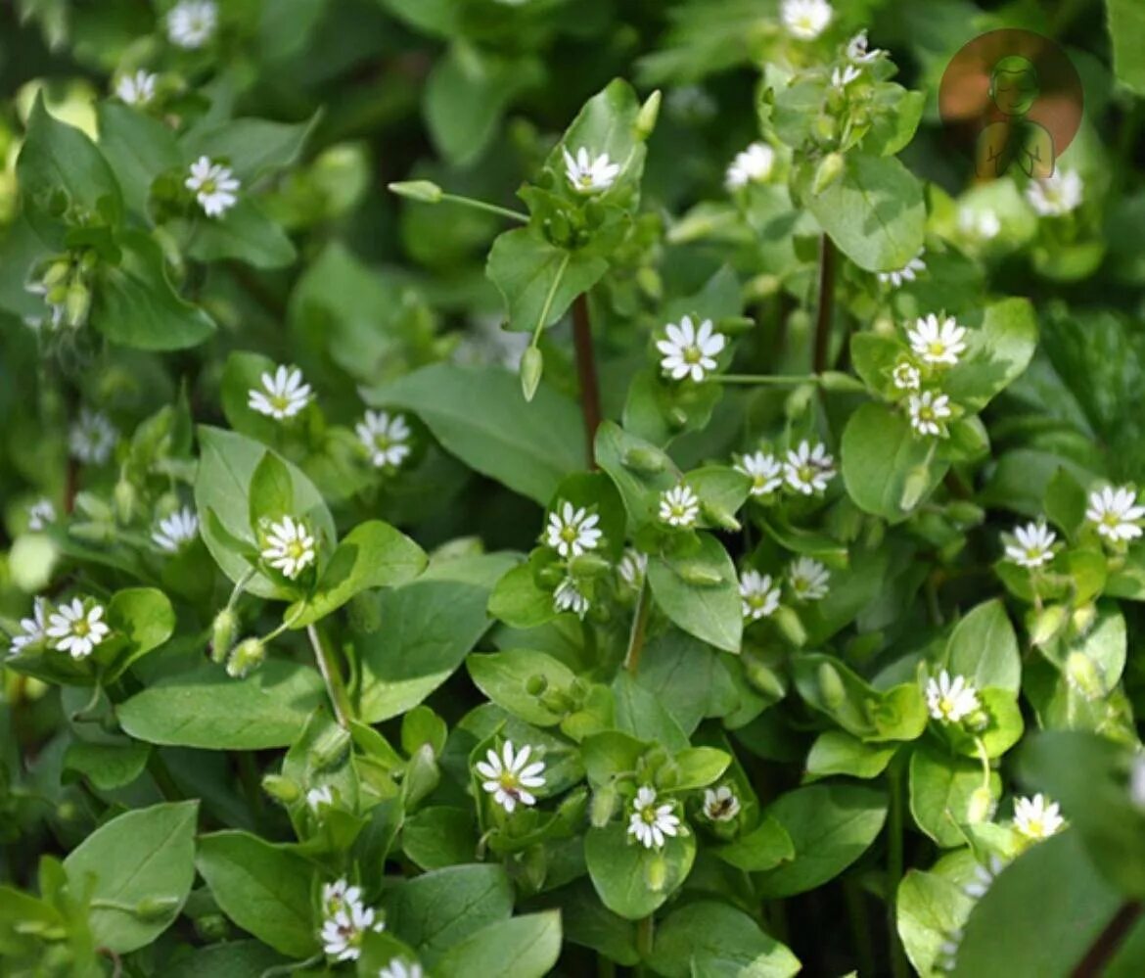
Query: Tell me which of the small white blossom cluster at (344,921) and the plant stem at (586,372) sits nearer to the lens.
Result: small white blossom cluster
Query: How far away from the viewer does the white flower at (511,775) sit in cm? Number only.
Result: 27.7
Query: Where along the depth axis is the green leaf at (496,425), counting from the camera in cm? Number only.
Result: 32.4
Query: What depth does the camera see the spot at (685,587) at in cm? Number only.
Result: 28.5
